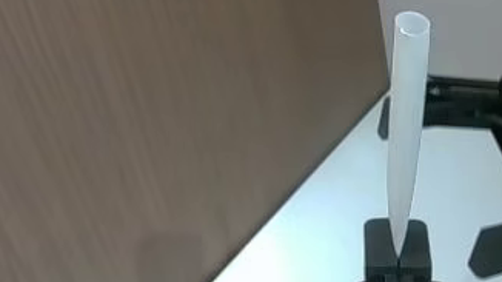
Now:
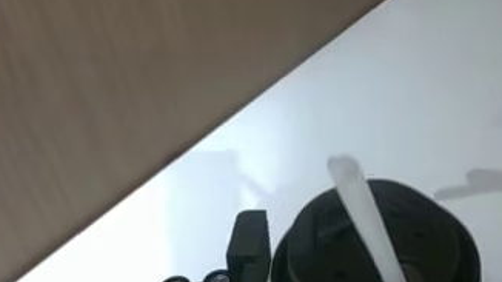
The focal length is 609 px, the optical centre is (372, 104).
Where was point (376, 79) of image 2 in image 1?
[346, 221]
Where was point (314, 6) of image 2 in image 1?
[284, 155]
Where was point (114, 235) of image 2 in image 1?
out of view
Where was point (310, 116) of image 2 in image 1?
[289, 266]
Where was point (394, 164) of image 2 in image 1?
out of view
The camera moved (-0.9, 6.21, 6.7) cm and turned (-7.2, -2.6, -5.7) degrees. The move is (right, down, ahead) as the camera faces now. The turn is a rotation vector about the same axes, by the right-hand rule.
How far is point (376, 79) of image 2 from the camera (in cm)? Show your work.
Same point in image 1: (346, 221)
Lens distortion: small
Without the rotation = (346, 221) rotated by (7.2, 2.6, 5.7) degrees = (366, 141)
Disparity in y = 141 - 79 = 62 px
Pixels from centre = 141 - 104 = 37 px
Depth = (focal length * move down - pixels from centre * move ahead) / disparity = (609 * 6.21 - 37 * 6.7) / 62 = (3781.89 - 247.9) / 62 = 3533.99 / 62 = 57.0 cm
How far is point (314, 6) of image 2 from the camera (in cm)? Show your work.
Same point in image 1: (284, 155)
Lens distortion: small
Without the rotation = (284, 155) rotated by (7.2, 2.6, 5.7) degrees = (311, 71)
Disparity in y = 71 - 6 = 65 px
Pixels from centre = 71 - 104 = -33 px
Depth = (focal length * move down - pixels from centre * move ahead) / disparity = (609 * 6.21 - (-33) * 6.7) / 65 = (3781.89 - (-221.1)) / 65 = 4002.99 / 65 = 61.6 cm
